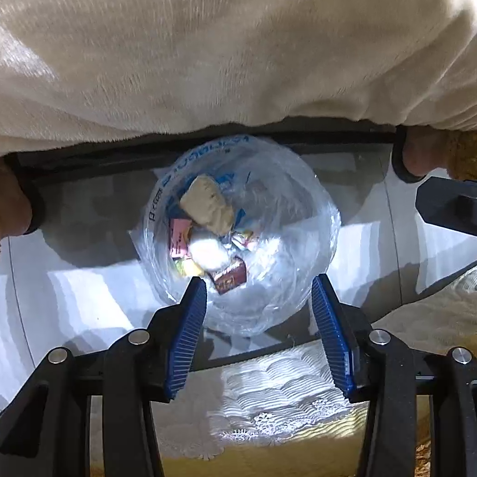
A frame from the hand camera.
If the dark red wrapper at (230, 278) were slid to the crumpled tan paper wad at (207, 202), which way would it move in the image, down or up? up
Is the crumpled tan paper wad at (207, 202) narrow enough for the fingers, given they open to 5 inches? yes
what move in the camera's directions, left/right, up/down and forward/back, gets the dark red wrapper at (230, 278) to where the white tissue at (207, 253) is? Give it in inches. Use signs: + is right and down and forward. -1.4, -1.7, -0.5
